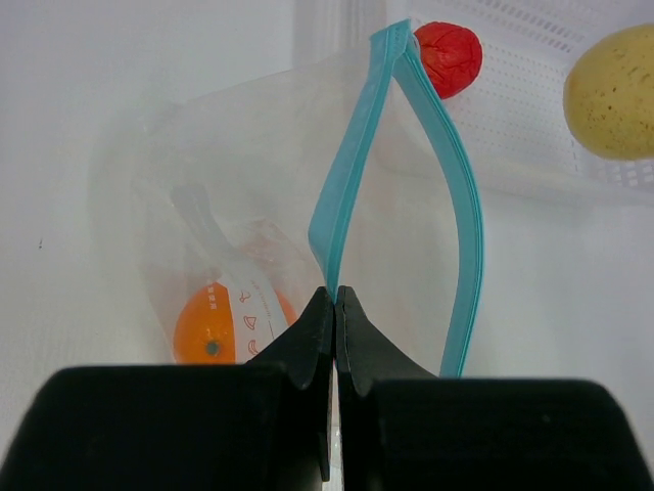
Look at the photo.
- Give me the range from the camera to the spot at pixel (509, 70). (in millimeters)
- 454 mm
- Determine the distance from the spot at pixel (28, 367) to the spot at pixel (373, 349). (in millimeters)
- 250 mm
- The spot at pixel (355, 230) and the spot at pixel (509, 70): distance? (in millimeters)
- 288 mm
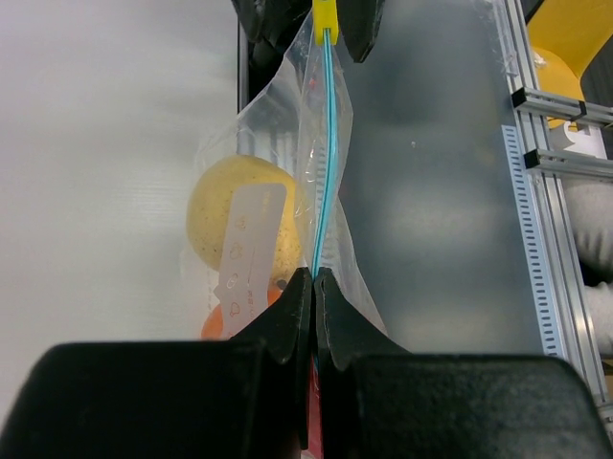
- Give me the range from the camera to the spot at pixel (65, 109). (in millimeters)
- 409 mm
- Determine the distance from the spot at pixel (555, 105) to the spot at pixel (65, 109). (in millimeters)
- 775 mm
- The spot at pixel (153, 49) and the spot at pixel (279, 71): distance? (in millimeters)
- 159 mm
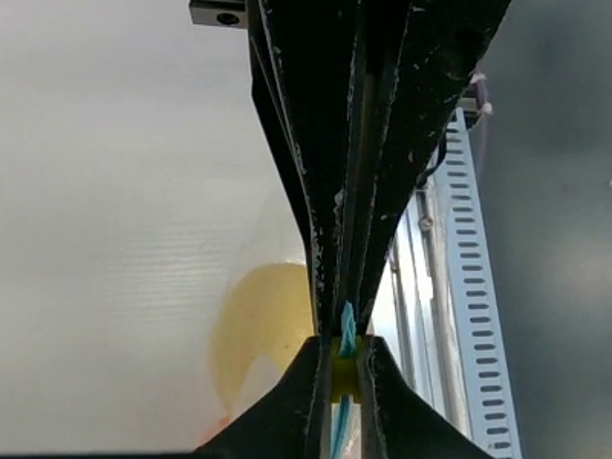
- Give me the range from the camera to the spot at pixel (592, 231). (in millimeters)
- 522 mm
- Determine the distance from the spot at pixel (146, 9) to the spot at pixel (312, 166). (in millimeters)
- 452 mm
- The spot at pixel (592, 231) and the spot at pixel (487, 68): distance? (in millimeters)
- 182 mm
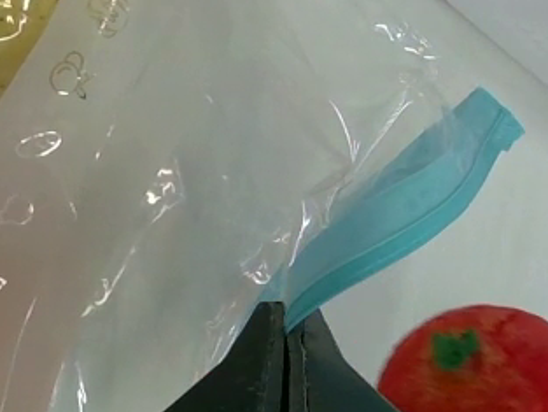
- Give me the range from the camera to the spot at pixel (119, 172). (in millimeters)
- 223 mm
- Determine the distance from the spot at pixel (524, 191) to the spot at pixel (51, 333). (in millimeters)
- 308 mm
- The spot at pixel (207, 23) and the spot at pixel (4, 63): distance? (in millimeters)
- 77 mm
